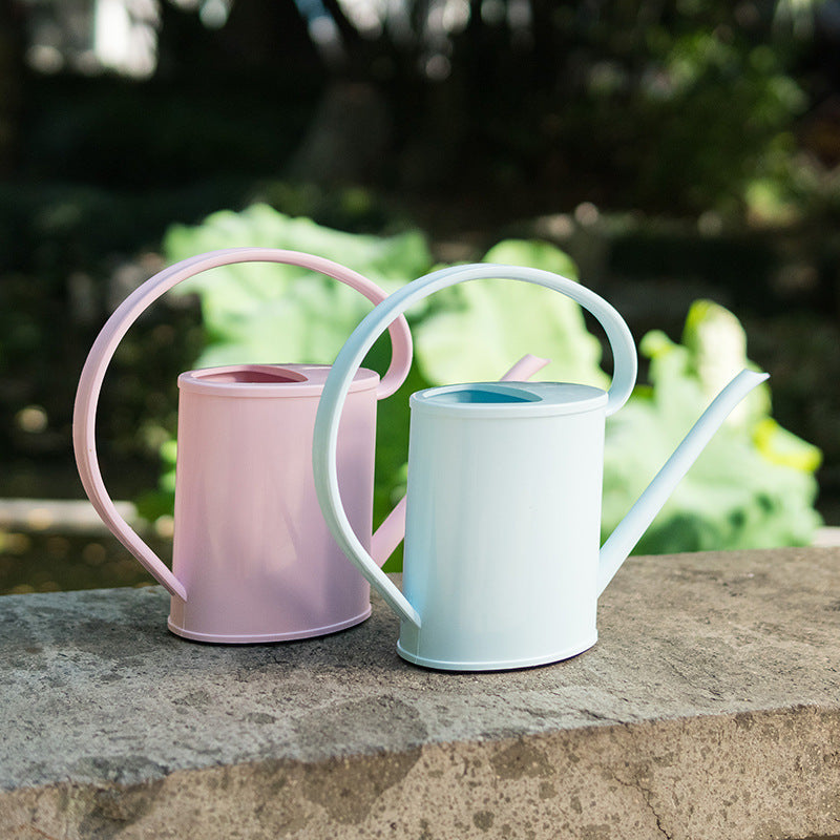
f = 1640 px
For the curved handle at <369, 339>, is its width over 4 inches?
Yep

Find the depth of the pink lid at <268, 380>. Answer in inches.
43.7

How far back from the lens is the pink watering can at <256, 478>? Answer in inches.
40.8

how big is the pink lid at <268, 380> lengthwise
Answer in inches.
5.2

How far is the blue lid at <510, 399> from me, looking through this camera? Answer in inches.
42.0

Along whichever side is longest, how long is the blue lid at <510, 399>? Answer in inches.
4.9

